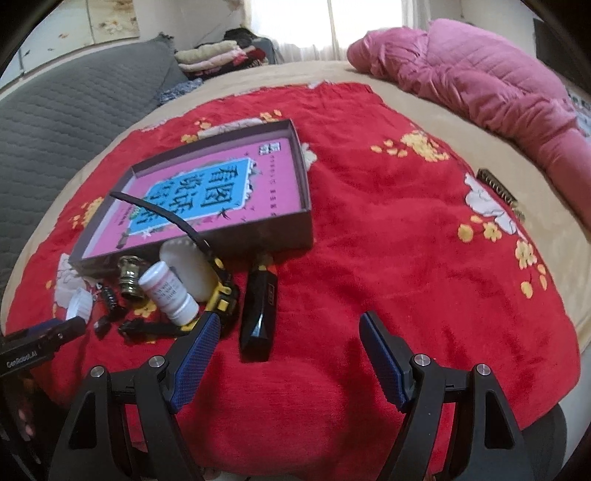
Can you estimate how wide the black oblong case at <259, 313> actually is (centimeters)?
about 2.4 cm
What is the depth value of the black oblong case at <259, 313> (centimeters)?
about 14.4 cm
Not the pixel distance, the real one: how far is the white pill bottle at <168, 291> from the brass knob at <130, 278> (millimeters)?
about 67 mm
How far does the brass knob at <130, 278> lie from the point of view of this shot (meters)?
about 0.171 m
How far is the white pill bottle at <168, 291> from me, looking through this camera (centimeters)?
about 14.3 cm
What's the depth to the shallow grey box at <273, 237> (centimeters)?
about 18.0 cm
